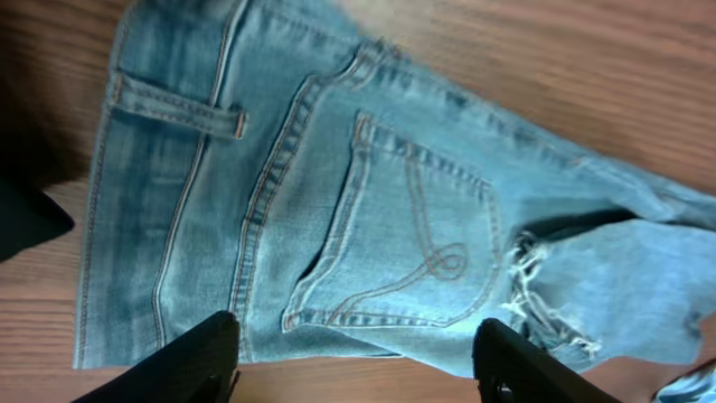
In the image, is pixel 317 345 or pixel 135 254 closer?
pixel 135 254

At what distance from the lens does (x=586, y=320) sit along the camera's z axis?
1.135ft

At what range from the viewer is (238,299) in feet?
0.773

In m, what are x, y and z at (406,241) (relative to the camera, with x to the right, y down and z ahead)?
(0.034, 0.027, 0.256)

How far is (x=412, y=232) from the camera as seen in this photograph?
0.837 feet

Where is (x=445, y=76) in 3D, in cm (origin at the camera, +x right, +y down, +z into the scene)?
(5.0, -7.3, 21.0)

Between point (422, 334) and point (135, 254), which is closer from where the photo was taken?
point (135, 254)

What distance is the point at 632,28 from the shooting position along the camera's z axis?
0.745 feet

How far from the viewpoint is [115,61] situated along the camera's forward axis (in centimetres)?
16.3

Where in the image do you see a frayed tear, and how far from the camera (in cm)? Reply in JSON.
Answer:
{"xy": [531, 298], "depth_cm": 31.8}

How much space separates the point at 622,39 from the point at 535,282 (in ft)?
0.630

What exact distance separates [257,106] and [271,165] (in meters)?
0.033

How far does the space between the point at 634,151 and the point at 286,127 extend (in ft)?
0.882

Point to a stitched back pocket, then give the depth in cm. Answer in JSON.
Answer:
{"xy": [408, 241], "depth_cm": 25.7}

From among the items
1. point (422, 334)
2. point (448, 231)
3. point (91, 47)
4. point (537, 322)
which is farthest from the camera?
point (537, 322)

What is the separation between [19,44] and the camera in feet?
0.500

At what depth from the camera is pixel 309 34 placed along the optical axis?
0.180 metres

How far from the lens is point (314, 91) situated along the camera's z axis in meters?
0.194

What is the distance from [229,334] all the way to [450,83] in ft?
0.587
